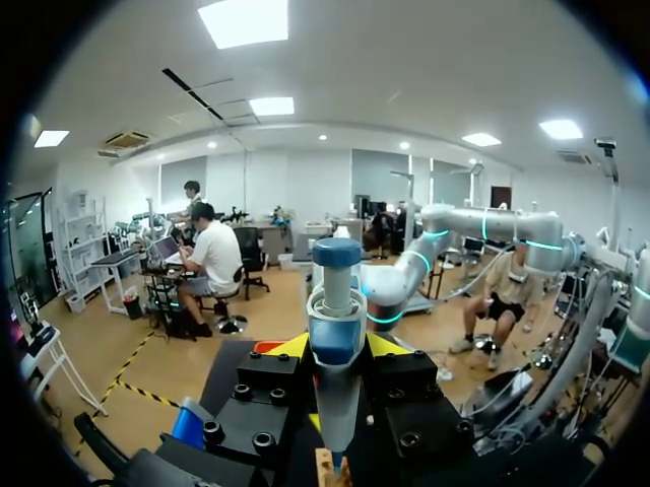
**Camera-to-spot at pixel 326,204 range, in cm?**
About 523 centimetres from the camera.

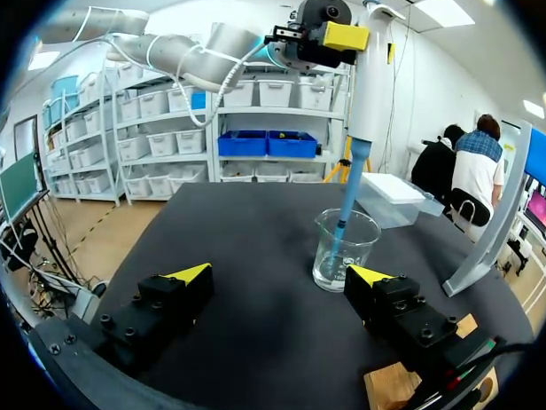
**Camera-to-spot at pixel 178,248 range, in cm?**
About 25 centimetres from the camera.

